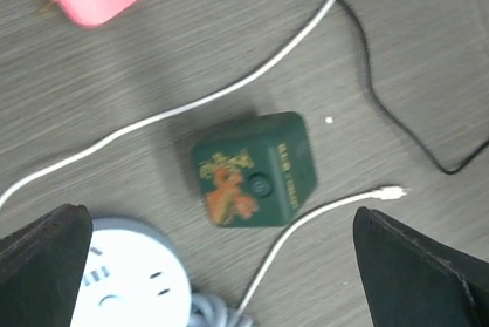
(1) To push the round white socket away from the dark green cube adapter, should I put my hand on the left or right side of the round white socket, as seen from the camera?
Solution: right
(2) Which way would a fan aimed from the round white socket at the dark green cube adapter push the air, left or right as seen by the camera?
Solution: right
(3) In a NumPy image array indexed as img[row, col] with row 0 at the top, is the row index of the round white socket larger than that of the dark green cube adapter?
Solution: yes
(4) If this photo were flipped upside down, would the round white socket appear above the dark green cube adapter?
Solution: yes
